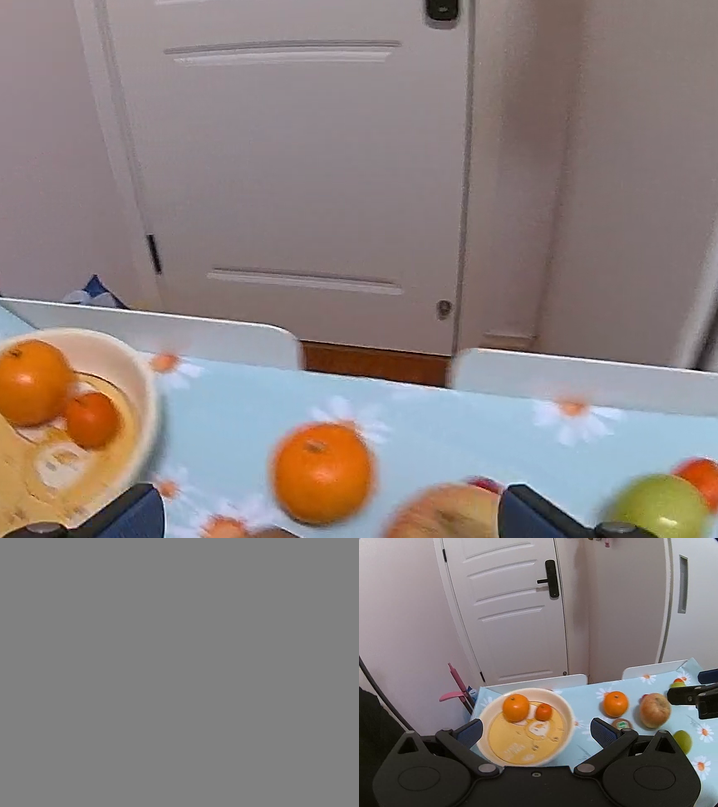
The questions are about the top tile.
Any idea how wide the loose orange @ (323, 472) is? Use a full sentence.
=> Edge to edge, the loose orange @ (323, 472) spans 5.7 centimetres.
